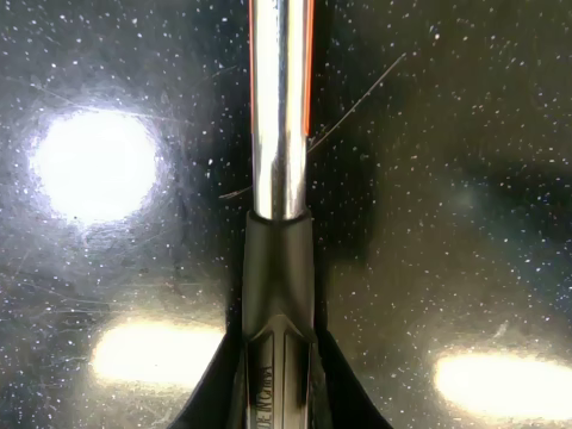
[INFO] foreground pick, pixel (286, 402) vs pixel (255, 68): Pixel (255, 68).
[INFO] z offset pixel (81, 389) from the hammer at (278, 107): 0.03 meters.
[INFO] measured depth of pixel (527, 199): 0.08 meters.
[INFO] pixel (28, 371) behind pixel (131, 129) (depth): 0.02 meters.
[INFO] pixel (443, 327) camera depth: 0.10 meters.
